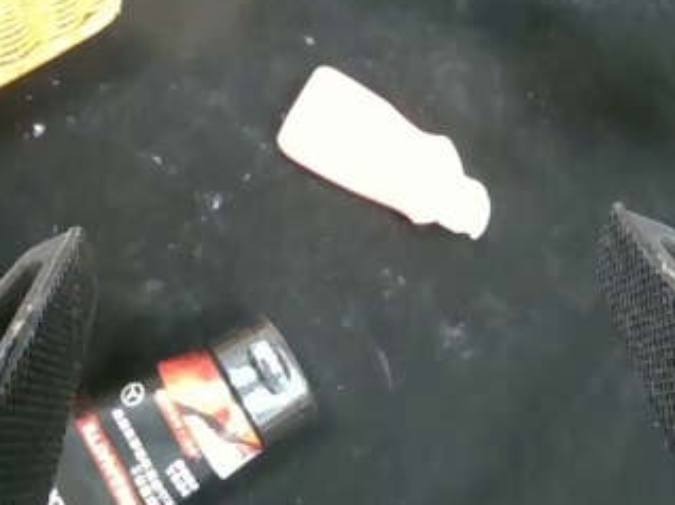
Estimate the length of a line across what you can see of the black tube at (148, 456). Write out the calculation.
Actual size ~ 5.2 cm
Edge pixels: (98, 395), (184, 500)
Size in the image = sqrt((184 - 98)**2 + (500 - 395)**2) = 136 px
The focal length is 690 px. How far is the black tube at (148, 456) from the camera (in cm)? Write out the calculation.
Depth = focal length * actual size / size in the image = 690 * 5.2 / 136 = 26.4 cm
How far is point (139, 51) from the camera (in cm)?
36.1
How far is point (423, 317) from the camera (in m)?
0.348
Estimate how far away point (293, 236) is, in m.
0.345
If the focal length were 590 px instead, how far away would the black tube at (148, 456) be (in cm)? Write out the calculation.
Depth = focal length * actual size / size in the image = 590 * 5.2 / 136 = 22.6 cm
